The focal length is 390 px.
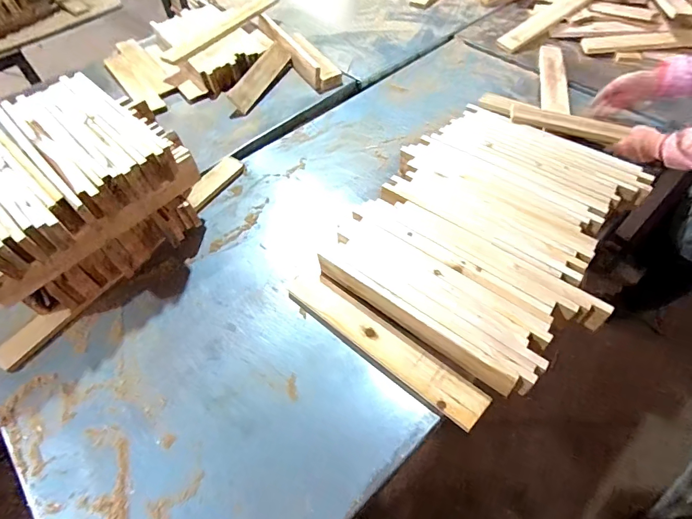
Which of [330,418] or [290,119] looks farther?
[290,119]

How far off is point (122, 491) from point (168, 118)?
1.118 metres

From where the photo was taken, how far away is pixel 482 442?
4.047ft

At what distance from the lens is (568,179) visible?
102.6 cm

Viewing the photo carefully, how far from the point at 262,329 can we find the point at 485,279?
507 millimetres

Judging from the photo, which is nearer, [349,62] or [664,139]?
[664,139]

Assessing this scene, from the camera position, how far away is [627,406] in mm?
1487

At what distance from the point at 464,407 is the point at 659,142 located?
34.47 inches

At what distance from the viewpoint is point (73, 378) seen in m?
0.842

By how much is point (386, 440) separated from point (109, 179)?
2.528ft

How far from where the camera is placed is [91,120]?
952 millimetres

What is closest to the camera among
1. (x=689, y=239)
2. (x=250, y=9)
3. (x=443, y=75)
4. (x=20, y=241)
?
(x=20, y=241)

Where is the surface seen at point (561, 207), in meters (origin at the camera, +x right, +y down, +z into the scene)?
(0.527, -0.127, 0.952)

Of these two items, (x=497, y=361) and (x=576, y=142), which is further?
(x=576, y=142)

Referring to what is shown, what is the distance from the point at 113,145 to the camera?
90.7 centimetres

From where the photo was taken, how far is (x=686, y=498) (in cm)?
120.9

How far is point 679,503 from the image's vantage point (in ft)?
3.944

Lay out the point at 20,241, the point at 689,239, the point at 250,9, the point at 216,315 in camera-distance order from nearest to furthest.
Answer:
the point at 20,241
the point at 216,315
the point at 689,239
the point at 250,9

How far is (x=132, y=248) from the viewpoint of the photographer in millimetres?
947

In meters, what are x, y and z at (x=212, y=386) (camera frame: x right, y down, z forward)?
(-0.275, 0.261, 0.805)

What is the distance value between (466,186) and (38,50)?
79.58 inches

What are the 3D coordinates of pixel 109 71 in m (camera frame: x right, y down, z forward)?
(-0.939, -0.747, 1.549)

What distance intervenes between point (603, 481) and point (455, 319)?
86.9 cm
